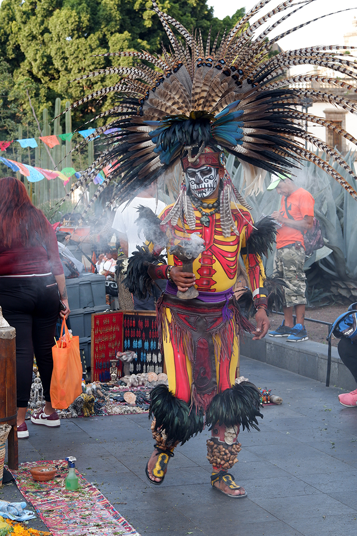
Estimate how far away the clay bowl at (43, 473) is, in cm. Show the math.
Opposite edges: (30, 472), (57, 469)
Real span ≈ 16.7 cm
Apparent span = √((57 − 30)² + (472 − 469)²) = 27 px
Focal length ≈ 650 px
Distance = focal length × real span ÷ apparent span = 650 × 16.7 ÷ 27 = 402.0 cm
